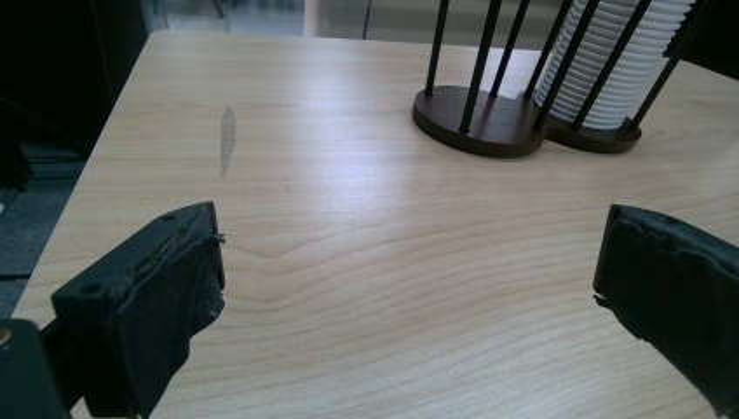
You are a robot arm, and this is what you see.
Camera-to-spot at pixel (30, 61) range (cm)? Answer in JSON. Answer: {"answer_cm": 100.5}
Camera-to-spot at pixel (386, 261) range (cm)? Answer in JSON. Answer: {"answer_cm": 18.1}
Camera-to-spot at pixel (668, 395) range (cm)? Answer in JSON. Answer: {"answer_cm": 14.4}
